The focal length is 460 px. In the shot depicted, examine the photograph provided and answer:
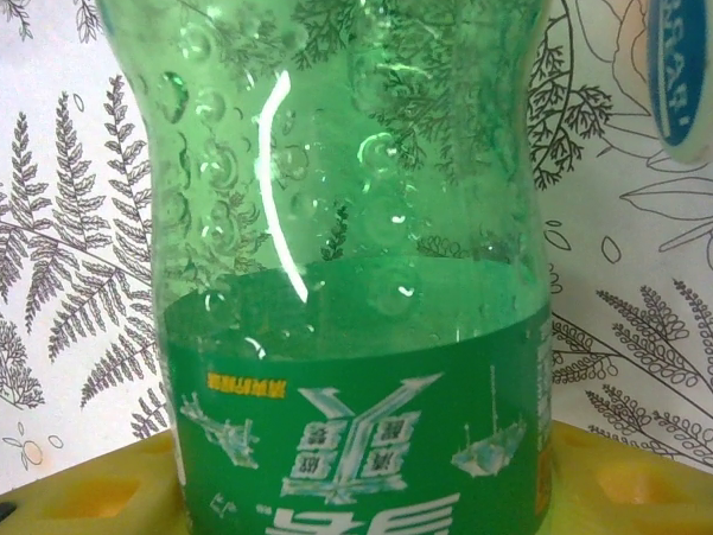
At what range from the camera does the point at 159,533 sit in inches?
2.53

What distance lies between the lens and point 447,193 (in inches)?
2.28

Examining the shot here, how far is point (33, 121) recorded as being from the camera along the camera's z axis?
135 millimetres

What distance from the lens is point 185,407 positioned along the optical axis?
0.06 meters

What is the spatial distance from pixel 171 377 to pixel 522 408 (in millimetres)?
47

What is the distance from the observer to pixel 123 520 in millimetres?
63

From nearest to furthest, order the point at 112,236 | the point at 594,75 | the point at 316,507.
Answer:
the point at 316,507 → the point at 594,75 → the point at 112,236

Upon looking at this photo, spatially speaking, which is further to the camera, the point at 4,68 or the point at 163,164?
the point at 4,68

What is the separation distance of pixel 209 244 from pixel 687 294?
3.50 inches

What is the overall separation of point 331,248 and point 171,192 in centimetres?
2.4

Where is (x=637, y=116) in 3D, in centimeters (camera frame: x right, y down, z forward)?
(5.3, -2.8, 8.6)

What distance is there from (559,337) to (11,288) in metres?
0.17

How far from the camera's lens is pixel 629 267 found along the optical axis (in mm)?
91

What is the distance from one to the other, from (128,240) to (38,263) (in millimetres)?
38

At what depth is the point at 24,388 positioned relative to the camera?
0.517 ft

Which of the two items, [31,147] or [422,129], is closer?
[422,129]

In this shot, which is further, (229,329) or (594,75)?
(594,75)

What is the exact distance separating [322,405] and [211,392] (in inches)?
0.56

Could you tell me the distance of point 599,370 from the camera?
0.10m

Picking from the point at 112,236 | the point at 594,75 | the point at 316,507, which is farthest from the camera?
the point at 112,236

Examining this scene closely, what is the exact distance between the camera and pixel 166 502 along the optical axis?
0.07 meters

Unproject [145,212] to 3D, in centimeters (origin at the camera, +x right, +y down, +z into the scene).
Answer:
(-5.8, -1.5, 12.8)

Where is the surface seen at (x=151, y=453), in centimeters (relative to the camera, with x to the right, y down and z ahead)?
(-3.4, 3.1, 7.7)
